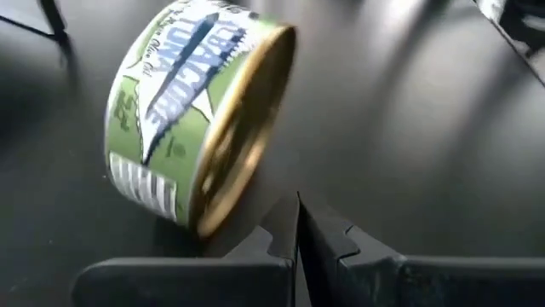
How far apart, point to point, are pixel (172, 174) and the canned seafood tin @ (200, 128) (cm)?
1.7 cm.

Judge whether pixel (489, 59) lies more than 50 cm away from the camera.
No.

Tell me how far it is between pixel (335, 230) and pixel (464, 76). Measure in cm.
26.9 cm.

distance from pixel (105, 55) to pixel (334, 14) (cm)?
20.9 cm.

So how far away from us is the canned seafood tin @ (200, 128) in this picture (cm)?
7.7 cm.

